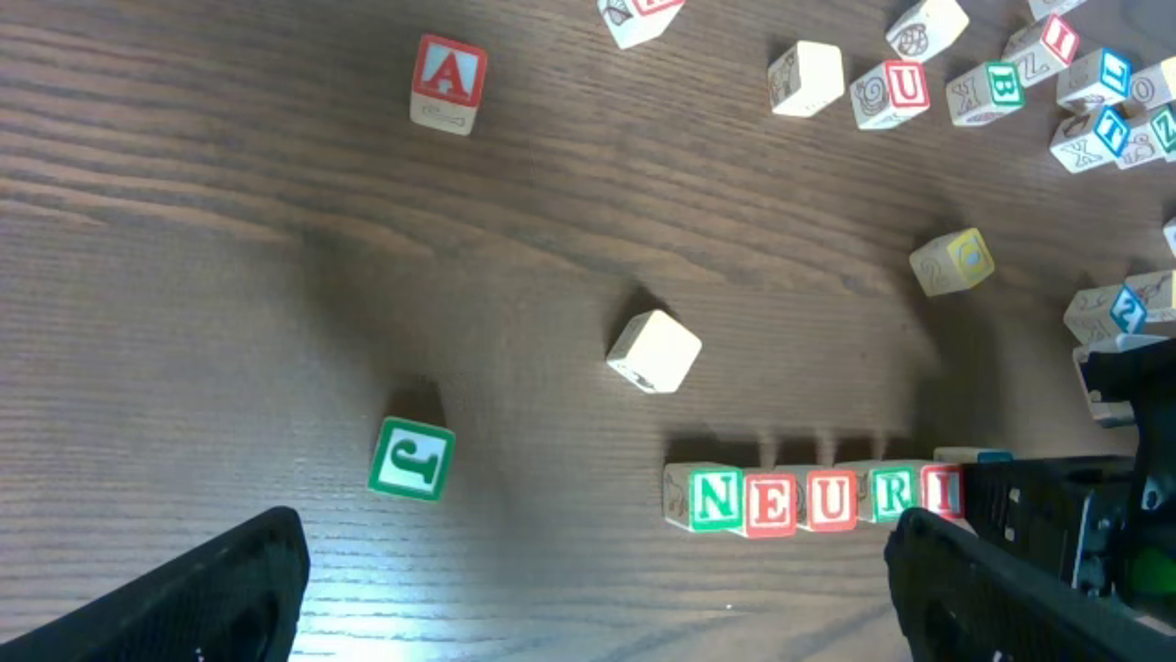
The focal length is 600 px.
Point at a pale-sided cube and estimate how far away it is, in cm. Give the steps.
Location: (805, 74)
Edge pixels: (768, 79), (844, 79)
Apparent size = 844 - 768 = 76 px
Physical size: about 4.2 cm
Depth = focal length * physical size / apparent size = 600 * 4.2 / 76 = 33.2 cm
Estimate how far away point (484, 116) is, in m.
0.30
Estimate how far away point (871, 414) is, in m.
0.36
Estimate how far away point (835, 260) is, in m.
0.36
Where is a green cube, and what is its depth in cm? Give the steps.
Location: (414, 451)
Edge pixels: (404, 496), (420, 424)
Apparent size = sqrt((420 - 404)^2 + (496 - 424)^2) = 74 px
Physical size: about 3.0 cm
Depth = focal length * physical size / apparent size = 600 * 3.0 / 74 = 24.3 cm
